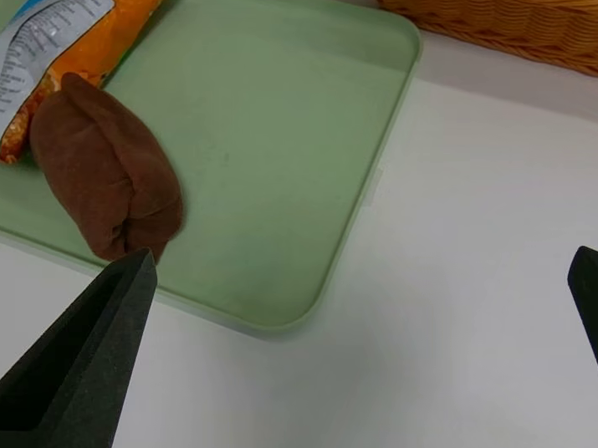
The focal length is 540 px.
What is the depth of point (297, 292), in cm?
35.4
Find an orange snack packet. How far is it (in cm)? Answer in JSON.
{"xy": [73, 35], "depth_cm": 38.4}
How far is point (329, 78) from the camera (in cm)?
40.9
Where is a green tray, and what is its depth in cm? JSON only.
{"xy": [263, 74], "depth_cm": 41.6}
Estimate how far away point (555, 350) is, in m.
0.327
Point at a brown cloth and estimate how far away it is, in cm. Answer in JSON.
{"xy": [99, 156], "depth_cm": 32.1}
